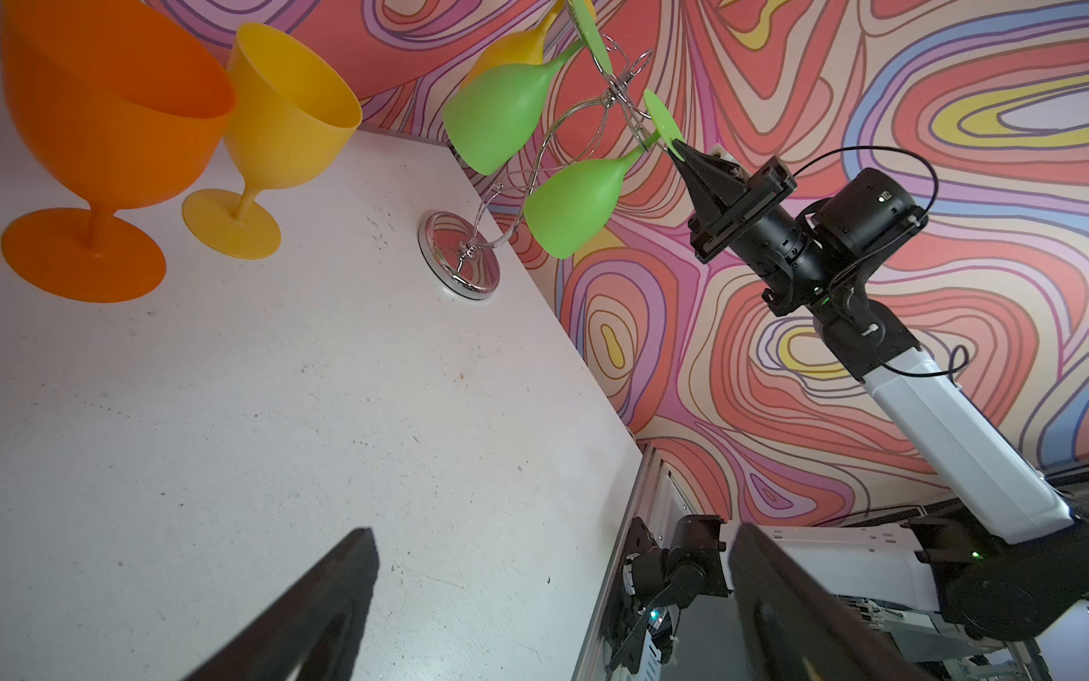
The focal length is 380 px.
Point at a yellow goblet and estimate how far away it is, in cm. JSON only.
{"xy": [296, 119], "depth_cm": 26.9}
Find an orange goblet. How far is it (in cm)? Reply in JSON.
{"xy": [104, 67], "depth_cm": 22.0}
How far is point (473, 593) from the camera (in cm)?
37.2
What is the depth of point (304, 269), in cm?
40.2
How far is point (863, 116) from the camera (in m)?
0.553
